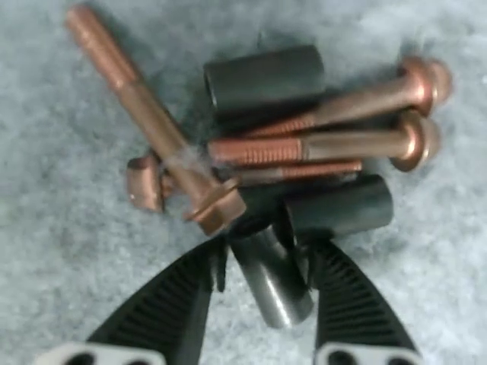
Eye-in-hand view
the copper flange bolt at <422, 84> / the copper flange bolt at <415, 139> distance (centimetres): 1.7
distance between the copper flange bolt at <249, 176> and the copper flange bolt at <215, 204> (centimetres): 1.9
